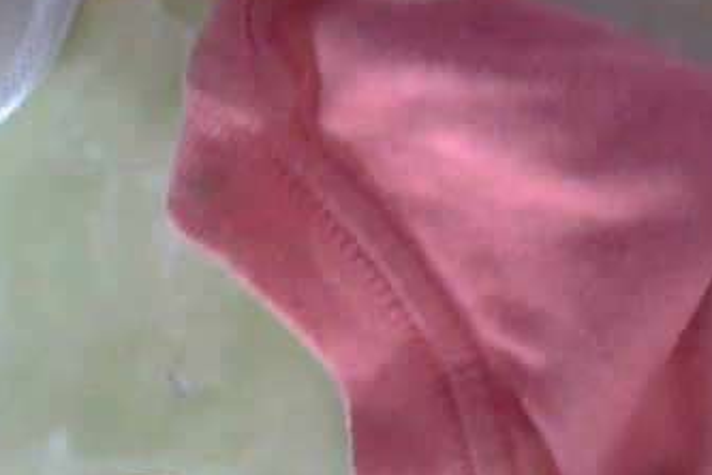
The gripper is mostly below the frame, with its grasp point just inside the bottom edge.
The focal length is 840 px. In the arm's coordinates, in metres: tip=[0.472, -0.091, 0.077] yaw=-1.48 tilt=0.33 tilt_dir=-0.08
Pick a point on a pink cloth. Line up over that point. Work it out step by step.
Pink cloth: pixel (610, 285)
Spot straight below the gripper: (455, 338)
Error right in the image ~ 0.023 m
Error up in the image ~ 0.011 m
Image right, in the arm's axes = (cos(yaw), sin(yaw)) = (cos(-1.48), sin(-1.48)) = (0.091, -0.996)
Image up, in the arm's axes = (-sin(yaw), cos(yaw)) = (0.996, 0.091)
Move = error right * image right + error up * image up = 0.023 * (0.091, -0.996) + 0.011 * (0.996, 0.091) = (0.013, -0.022) m
New position = tip + move = (0.472, -0.091) + (0.013, -0.022) = (0.485, -0.113) m
Distance to move = sqrt(0.013**2 + (-0.022)**2) = 0.026 m
Lined up before moving (within 0.02 m)? 0.026 >= 0.02, so no
